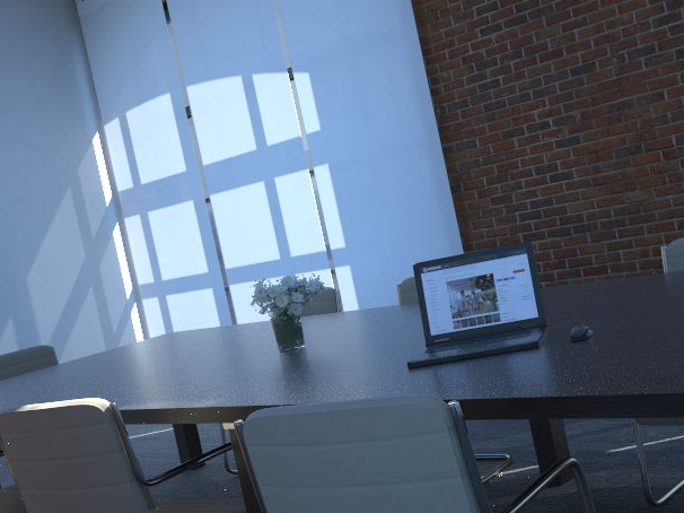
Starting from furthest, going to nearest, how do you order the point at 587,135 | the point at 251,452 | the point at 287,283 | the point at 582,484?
the point at 587,135 → the point at 287,283 → the point at 582,484 → the point at 251,452

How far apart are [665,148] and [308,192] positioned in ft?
9.23

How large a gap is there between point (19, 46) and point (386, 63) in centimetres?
375

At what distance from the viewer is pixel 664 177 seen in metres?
5.58

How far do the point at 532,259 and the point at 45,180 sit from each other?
21.5 feet

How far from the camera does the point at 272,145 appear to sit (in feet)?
25.1

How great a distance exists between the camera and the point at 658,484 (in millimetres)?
3917

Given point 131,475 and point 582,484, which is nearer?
point 582,484

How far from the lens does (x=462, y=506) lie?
1.93 metres

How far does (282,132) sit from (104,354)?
2.54 m

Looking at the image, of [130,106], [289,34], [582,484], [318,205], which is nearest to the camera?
[582,484]

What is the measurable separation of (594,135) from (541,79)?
0.49 meters

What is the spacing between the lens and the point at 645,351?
242cm

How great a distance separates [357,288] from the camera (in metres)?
7.29

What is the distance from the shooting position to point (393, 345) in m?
3.50

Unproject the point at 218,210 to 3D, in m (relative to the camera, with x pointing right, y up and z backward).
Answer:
(-1.01, 0.38, -8.23)

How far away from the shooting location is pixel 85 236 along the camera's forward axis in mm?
8992

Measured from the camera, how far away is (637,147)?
5663 millimetres

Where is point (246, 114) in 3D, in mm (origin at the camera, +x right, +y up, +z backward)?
(-740, 1102, -7786)

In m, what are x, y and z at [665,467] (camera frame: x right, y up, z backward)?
(1.33, -0.87, -4.10)

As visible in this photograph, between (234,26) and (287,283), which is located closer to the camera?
(287,283)

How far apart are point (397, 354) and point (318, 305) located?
7.79 ft

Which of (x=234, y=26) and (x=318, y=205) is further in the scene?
(x=318, y=205)
